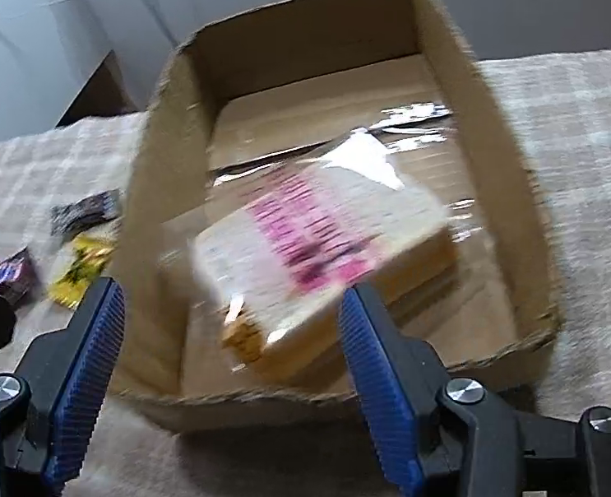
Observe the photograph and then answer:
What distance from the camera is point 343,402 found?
0.499 feet

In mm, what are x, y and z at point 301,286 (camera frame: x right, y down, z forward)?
(-1, 15, 201)

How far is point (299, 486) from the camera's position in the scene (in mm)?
187

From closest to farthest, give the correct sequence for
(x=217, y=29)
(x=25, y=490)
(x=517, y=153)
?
(x=25, y=490)
(x=517, y=153)
(x=217, y=29)

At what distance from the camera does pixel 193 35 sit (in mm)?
313

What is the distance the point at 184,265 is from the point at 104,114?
73.1cm

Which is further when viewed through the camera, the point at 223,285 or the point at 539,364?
the point at 223,285

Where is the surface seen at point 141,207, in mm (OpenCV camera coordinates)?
(-79, -19, 235)

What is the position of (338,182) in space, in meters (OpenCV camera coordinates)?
(0.015, -0.029, 0.224)

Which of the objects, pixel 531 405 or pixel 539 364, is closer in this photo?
pixel 539 364

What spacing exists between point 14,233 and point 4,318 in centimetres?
25.6

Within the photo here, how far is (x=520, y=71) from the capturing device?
29.4 centimetres

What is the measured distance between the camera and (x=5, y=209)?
359 mm

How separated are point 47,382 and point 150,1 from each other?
0.776 meters

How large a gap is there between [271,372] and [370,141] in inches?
4.76

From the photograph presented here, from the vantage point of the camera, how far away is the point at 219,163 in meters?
0.313

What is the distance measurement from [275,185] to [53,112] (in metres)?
0.598

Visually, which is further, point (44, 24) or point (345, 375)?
point (44, 24)

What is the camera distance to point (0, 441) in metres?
0.063

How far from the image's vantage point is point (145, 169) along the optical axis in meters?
0.246

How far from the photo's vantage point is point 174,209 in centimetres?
26.3

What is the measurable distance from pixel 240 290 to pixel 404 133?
0.145m

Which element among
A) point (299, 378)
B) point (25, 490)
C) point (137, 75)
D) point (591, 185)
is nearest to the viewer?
point (25, 490)
